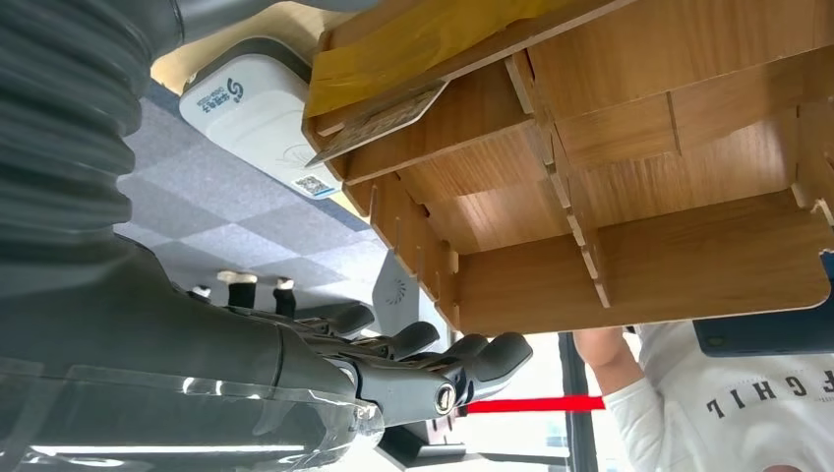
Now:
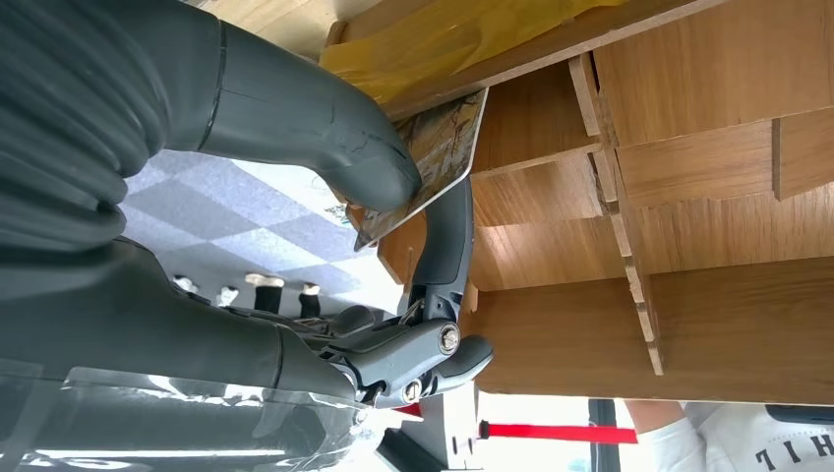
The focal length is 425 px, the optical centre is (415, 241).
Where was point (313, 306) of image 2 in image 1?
[288, 300]
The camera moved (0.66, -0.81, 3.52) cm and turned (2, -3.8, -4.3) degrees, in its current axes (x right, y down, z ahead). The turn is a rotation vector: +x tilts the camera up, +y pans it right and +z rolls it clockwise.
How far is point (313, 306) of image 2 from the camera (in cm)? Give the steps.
Same point in image 1: (288, 300)
Lens distortion: small
With the camera's turn undone = (288, 300) rotated by (-2, 3.8, 4.3) degrees = (313, 305)
Disparity in y = 305 − 306 = -1 px, too small to triangulate
Depth ≈ 310.1 cm
